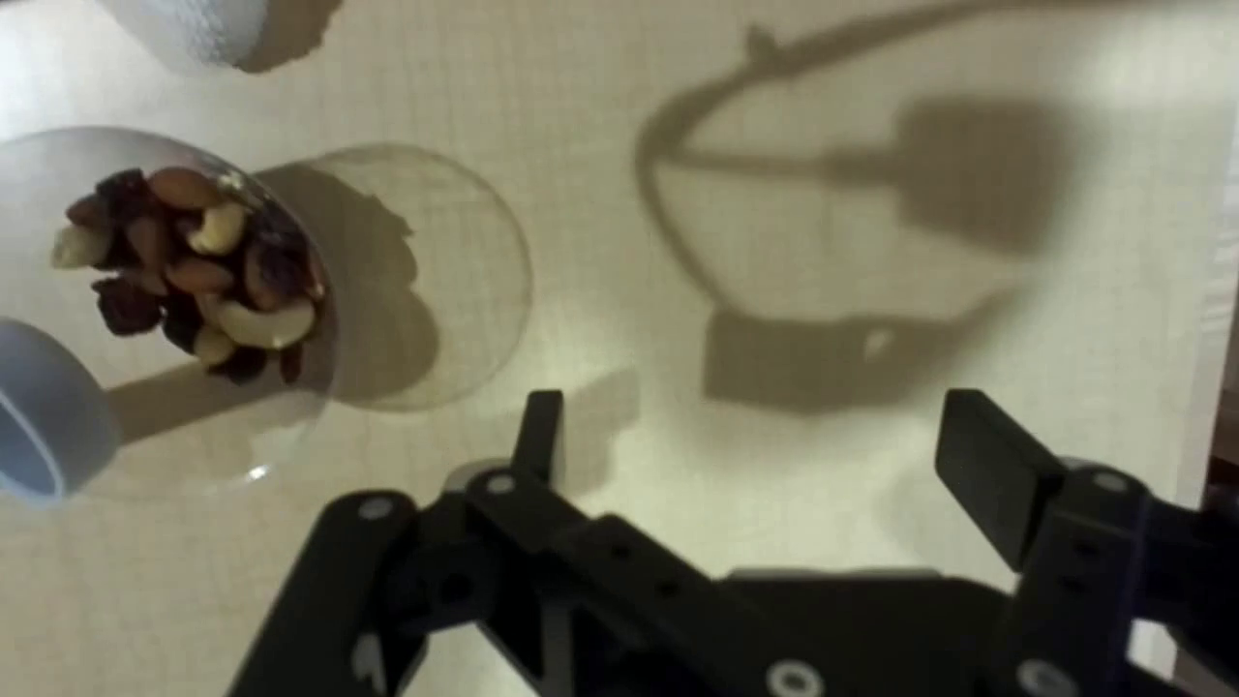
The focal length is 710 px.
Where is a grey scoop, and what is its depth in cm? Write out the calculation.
Location: (52, 417)
Endpoints: (59, 343), (59, 498)
Size in the image = 498 - 343 = 155 px
True size ≈ 3.1 cm
Distance = focal length × true size / size in the image = 710 × 3.1 / 155 = 14.2 cm
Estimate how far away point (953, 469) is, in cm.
15.6
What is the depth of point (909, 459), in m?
0.30
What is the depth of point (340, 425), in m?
0.25
